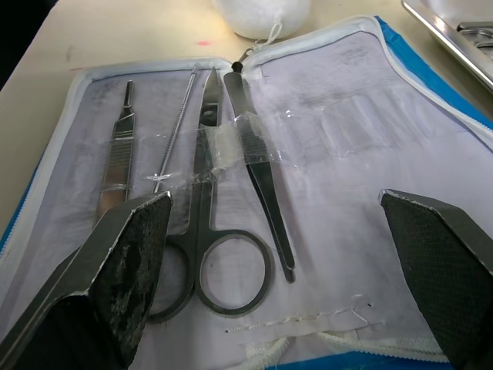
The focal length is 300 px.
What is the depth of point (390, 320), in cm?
7.9
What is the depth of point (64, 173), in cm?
11.1
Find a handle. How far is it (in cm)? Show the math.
Position in the image: (214, 238)
Opposite edges: (229, 316), (238, 230)
Size in pixels = sqrt((238 - 229)**2 + (316 - 230)**2) = 86 px
Real size ~ 2.5 cm
Distance from the camera = focal length * real size / size in pixels = 300 * 2.5 / 86 = 8.7 cm
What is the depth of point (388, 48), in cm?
14.8
